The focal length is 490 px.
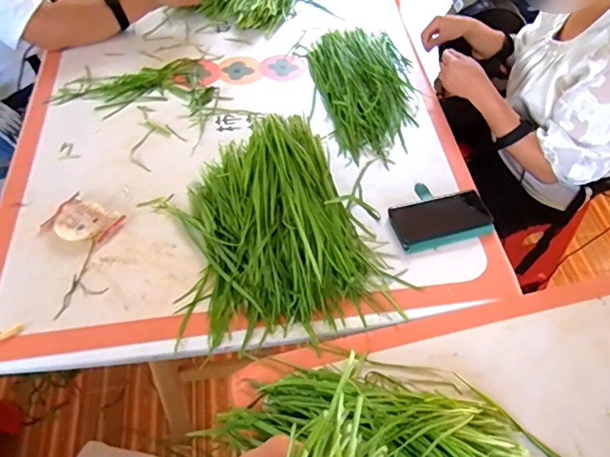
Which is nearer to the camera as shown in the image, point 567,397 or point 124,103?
point 567,397

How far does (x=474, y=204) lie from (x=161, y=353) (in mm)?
563

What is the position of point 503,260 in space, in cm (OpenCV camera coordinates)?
(32.5, 5.3, 78.4)

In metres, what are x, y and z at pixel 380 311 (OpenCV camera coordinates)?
(0.113, 0.124, 0.729)

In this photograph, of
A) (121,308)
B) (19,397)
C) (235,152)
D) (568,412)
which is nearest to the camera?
(568,412)

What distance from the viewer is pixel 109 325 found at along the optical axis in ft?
2.36

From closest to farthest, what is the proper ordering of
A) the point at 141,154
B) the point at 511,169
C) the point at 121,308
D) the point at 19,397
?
1. the point at 121,308
2. the point at 141,154
3. the point at 511,169
4. the point at 19,397

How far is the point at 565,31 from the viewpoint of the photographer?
97.8 cm

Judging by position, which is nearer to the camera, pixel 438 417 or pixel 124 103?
pixel 438 417

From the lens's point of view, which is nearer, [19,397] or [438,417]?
[438,417]

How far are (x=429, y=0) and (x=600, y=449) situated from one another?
224.3 cm

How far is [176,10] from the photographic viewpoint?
1.22m

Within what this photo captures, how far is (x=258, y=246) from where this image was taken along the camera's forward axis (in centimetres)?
73.1

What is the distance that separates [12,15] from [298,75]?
0.60 metres

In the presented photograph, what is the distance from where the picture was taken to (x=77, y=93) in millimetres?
1033

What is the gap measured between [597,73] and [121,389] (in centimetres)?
141.1

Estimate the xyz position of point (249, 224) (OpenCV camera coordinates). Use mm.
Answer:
(-81, -7, 750)

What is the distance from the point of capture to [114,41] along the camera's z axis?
1.14 m

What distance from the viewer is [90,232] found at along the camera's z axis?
80.7 centimetres

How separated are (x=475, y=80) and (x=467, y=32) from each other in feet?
0.83

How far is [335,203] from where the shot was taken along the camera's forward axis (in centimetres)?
77.4

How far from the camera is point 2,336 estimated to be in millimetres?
710

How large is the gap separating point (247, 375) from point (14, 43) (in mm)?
930
